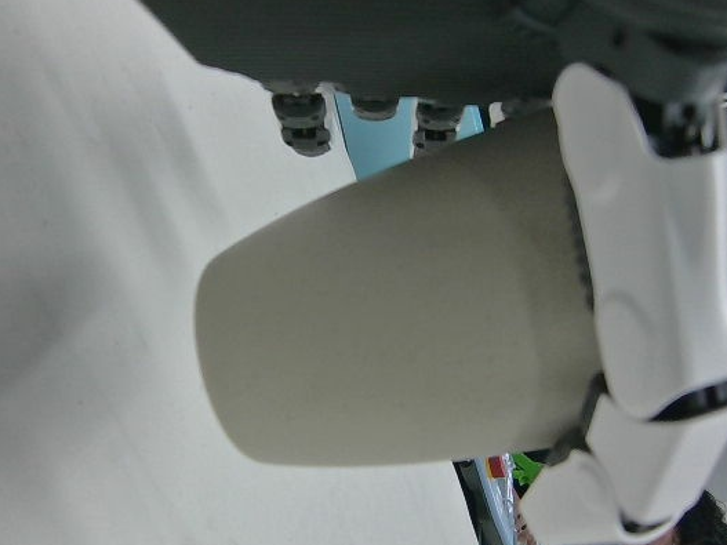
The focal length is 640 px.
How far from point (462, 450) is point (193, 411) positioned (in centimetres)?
16.7

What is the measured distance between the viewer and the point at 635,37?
67mm

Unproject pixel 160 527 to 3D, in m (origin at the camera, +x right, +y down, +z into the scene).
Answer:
(-0.071, 0.089, 0.227)

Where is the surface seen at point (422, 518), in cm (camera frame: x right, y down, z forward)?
(4.9, 20.3, 53.4)

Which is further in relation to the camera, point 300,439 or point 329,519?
point 329,519

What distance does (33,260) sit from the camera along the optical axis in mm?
201

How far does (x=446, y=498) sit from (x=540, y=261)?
0.569 metres

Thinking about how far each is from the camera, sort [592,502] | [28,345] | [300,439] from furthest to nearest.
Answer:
[28,345] → [300,439] → [592,502]

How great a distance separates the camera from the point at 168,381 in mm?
251

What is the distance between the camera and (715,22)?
0.200ft

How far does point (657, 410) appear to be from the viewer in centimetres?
8.1

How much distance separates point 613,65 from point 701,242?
0.023 meters

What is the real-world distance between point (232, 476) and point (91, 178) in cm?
13.7

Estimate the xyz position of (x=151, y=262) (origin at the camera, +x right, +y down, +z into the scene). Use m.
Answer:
(-0.086, -0.004, 0.259)

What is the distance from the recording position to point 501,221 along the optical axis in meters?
0.109

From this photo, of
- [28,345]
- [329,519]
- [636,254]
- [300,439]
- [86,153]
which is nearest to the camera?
[636,254]

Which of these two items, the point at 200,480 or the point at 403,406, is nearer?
the point at 403,406

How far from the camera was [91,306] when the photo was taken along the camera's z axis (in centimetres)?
22.0

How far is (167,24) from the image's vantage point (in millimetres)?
84

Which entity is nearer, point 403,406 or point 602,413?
point 602,413

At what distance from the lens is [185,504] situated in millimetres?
243

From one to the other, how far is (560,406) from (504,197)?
0.037m
